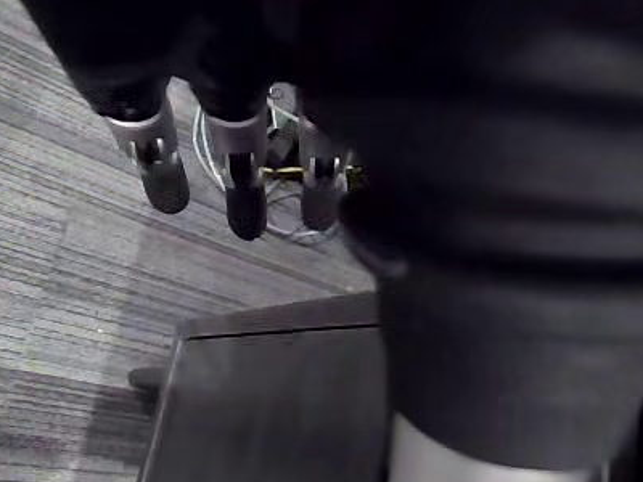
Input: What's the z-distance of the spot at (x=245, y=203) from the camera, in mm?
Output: About 172 mm.
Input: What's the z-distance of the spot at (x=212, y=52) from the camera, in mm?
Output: About 98 mm.
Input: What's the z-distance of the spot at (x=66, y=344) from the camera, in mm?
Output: About 531 mm.
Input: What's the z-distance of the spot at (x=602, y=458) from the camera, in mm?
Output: About 79 mm.
